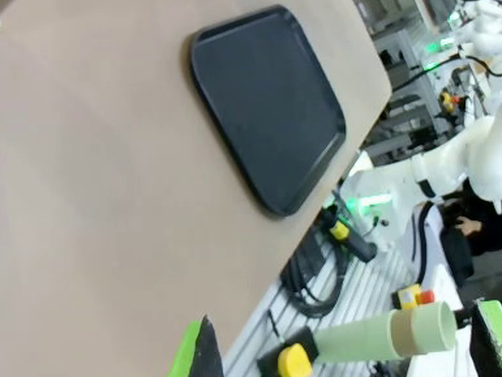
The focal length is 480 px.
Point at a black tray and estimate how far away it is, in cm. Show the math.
Pixel: (269, 97)
Edges: (230, 20), (314, 187)
Span in pixels = sqrt((314 - 230)**2 + (187 - 20)**2) = 187 px
Real span ~ 26.7 cm
Depth = focal length * real span / span in pixels = 480 * 26.7 / 187 = 68.5 cm
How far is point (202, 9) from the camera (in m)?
0.598
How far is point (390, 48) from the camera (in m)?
2.757
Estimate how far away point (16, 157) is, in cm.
32.0
